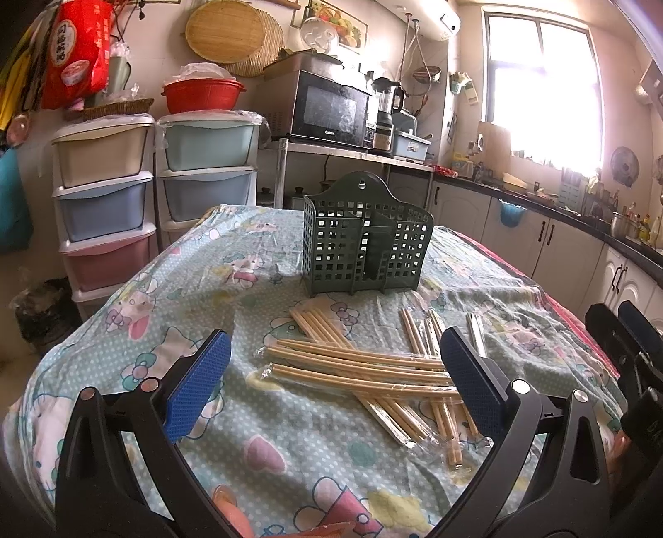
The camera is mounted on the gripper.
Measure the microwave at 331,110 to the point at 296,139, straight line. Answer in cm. Estimated: 20.6 cm.
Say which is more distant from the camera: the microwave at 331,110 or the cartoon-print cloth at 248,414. The microwave is the farther one.
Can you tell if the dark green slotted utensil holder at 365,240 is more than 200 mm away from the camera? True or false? true
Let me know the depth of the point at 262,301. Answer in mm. About 307 mm from the camera.
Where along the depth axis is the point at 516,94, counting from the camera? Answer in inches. The depth is 54.2 in.
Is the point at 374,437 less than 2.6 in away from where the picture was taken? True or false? false
